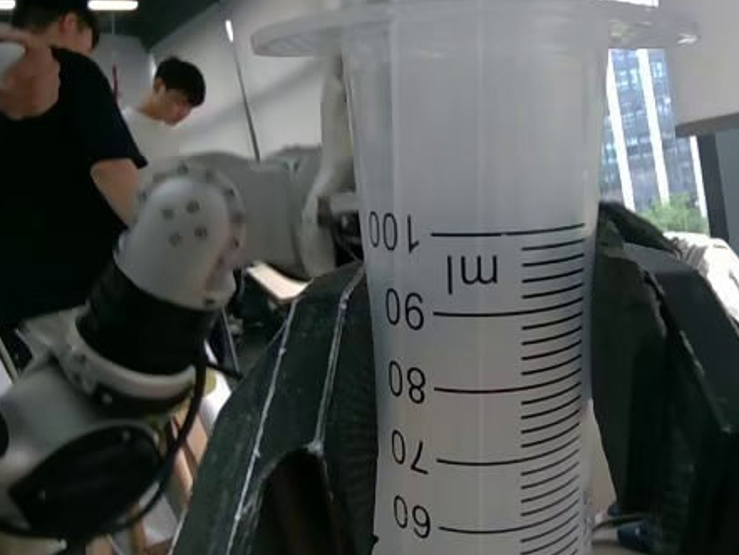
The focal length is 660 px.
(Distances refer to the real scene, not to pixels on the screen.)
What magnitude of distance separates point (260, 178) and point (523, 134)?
0.768ft

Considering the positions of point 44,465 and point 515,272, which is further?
point 44,465

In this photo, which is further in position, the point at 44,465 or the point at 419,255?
the point at 44,465

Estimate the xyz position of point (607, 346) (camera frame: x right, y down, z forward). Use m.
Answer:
(0.030, 0.009, 0.082)

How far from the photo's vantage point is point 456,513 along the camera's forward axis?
3.64 inches

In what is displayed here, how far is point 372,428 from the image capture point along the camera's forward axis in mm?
86

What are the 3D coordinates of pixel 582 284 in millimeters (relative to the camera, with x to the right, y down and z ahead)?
(27, 1, 84)

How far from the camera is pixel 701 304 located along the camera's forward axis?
7.1cm

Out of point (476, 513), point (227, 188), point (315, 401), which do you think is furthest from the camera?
point (227, 188)

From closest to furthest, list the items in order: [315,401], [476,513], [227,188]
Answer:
[315,401] → [476,513] → [227,188]

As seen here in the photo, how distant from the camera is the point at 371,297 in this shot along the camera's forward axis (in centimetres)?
8.7

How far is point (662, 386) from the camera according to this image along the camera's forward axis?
2.76 inches

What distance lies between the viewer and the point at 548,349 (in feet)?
0.280

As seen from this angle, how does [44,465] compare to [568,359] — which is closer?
[568,359]

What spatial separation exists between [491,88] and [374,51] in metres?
0.015

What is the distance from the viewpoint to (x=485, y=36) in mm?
74

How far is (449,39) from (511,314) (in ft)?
0.113

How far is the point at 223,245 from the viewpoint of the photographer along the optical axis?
292 mm

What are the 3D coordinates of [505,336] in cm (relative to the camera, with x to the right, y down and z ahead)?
(1.7, 0.7, 8.4)

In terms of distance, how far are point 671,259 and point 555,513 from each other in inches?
1.60

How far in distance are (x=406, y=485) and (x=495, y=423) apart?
1.6 cm

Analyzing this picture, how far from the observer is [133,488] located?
32.1 cm

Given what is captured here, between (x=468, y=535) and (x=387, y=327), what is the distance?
3.2 cm
